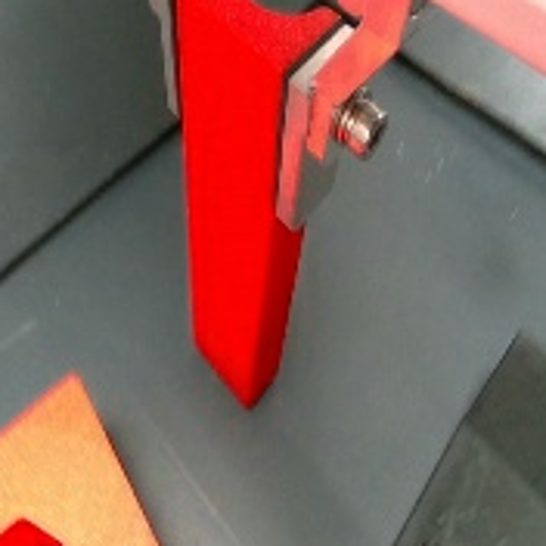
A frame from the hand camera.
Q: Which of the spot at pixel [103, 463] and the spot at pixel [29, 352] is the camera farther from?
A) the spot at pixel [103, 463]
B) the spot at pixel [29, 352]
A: B
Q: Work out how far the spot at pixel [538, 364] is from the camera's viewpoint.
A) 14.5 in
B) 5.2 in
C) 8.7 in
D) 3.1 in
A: C
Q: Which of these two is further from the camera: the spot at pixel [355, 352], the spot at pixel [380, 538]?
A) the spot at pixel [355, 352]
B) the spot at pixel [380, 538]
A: A
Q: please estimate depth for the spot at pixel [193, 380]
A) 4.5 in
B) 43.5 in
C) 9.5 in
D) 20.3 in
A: C
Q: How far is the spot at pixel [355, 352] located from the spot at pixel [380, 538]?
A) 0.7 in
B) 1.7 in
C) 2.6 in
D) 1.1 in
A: C
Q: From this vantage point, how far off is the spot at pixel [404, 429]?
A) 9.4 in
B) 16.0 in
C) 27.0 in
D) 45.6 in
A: A
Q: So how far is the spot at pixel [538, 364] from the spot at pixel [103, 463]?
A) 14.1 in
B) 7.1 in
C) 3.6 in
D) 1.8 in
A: B
